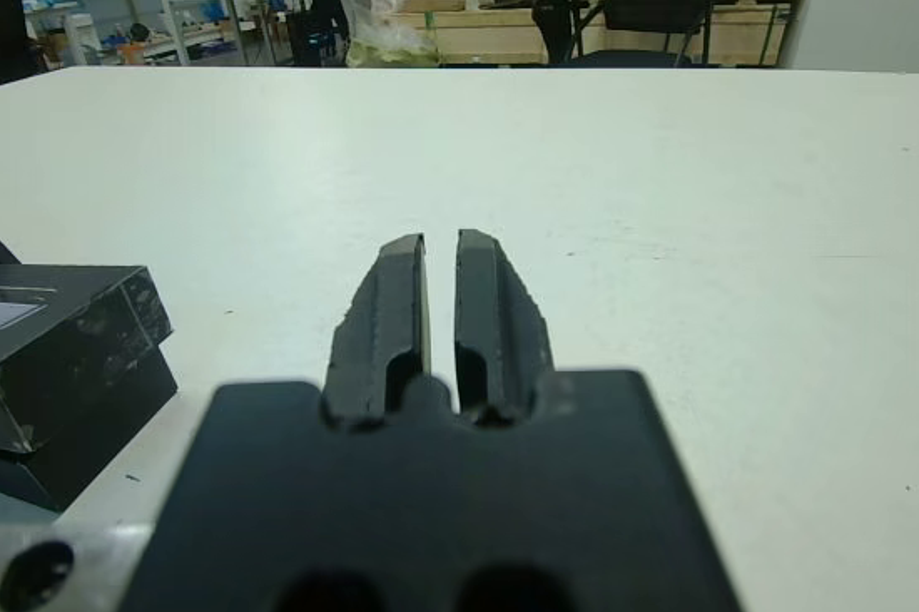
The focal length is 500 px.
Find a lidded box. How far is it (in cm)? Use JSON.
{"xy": [32, 370], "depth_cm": 12.2}
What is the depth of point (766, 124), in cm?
37.2
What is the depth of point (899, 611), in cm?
10.5
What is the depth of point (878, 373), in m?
0.16
